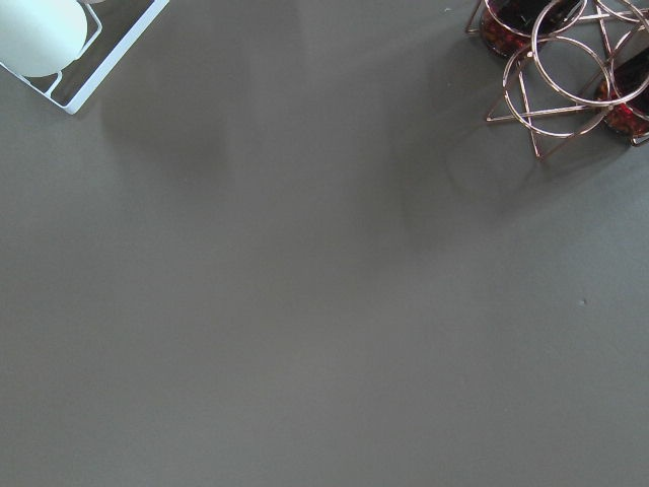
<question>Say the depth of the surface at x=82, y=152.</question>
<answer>43.6 centimetres</answer>
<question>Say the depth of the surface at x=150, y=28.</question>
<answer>45.6 centimetres</answer>
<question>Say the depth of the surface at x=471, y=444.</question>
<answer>38.7 centimetres</answer>
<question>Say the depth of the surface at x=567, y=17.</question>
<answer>38.2 centimetres</answer>
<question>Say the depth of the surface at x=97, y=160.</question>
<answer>43.5 centimetres</answer>
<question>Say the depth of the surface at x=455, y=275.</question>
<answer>41.0 centimetres</answer>
